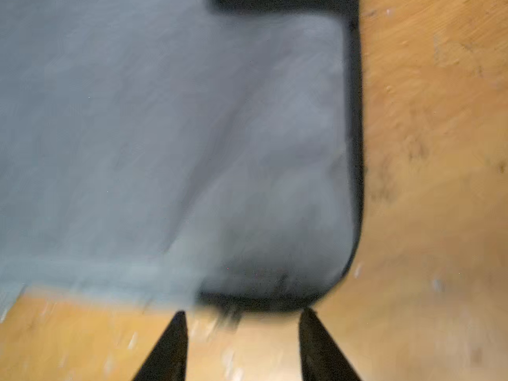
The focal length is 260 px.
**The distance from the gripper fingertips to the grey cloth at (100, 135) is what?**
120mm

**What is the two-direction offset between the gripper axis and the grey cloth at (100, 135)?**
left 77mm, then up 39mm

